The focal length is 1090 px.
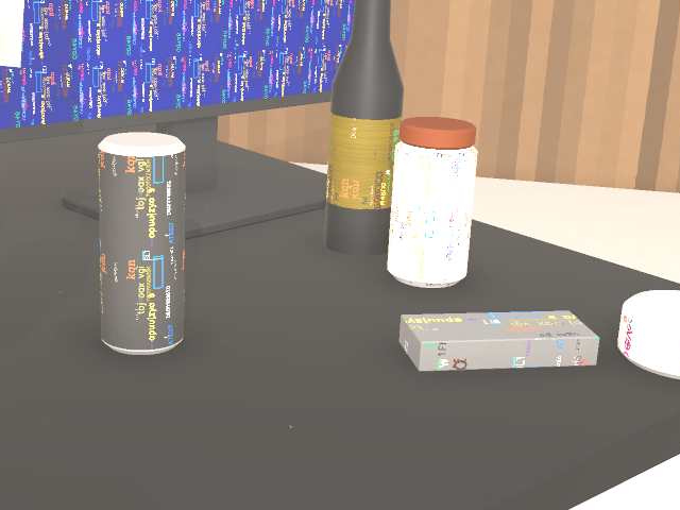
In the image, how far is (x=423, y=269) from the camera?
0.834m

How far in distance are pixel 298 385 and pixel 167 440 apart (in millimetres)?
104

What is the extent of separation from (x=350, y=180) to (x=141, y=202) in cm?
27.6

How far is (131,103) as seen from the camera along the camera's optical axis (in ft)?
3.129

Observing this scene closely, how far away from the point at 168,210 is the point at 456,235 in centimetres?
25.5

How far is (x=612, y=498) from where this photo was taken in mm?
1876

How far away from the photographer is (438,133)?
80.5cm

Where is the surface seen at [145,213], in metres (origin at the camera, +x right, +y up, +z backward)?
(-0.118, 0.025, -0.658)

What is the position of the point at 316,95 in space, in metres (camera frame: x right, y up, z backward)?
(-0.025, 0.165, -1.127)

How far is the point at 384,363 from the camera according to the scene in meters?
0.696

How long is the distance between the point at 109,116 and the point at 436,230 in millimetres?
312

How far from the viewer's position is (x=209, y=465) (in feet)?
1.827

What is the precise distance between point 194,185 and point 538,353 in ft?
1.493

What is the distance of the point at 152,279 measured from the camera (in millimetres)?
672

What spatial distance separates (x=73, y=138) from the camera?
1308 millimetres

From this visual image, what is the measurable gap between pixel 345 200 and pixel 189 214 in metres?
0.156

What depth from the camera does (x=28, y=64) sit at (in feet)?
2.852

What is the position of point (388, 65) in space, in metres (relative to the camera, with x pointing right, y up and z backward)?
(0.039, 0.153, -0.881)
